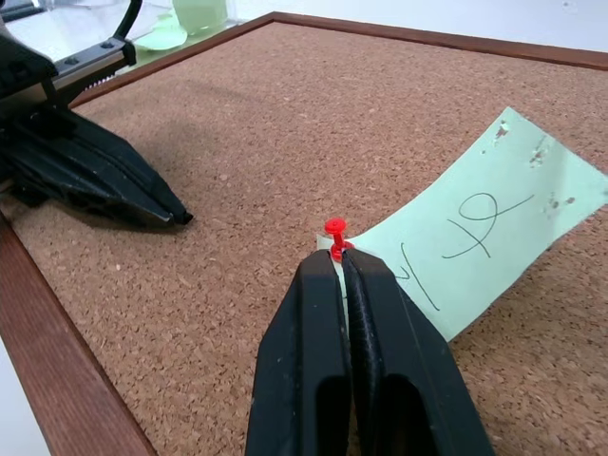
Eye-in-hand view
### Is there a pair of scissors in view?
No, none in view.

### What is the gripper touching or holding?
The gripper's fingertips are at a red pushpin stuck through a pale green paper note.

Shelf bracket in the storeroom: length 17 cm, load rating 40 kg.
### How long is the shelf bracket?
17 cm

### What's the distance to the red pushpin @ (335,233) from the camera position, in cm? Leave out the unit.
11.5

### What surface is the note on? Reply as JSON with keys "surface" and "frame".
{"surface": "cork board", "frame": "brown wood-look"}

